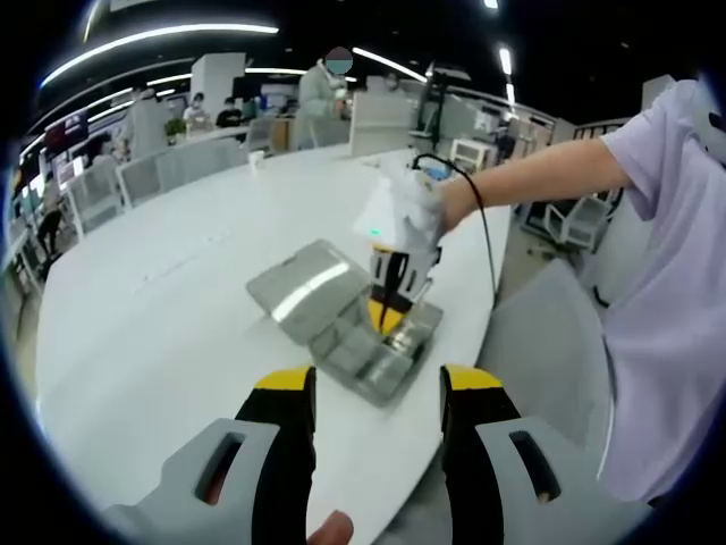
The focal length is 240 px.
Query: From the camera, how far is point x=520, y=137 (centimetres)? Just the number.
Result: 404.5
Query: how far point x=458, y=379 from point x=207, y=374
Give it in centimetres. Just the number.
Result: 32.5
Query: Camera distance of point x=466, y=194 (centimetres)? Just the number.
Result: 25.9
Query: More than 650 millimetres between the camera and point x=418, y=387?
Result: no
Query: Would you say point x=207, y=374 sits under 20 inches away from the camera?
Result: yes
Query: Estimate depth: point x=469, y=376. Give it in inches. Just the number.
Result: 3.5
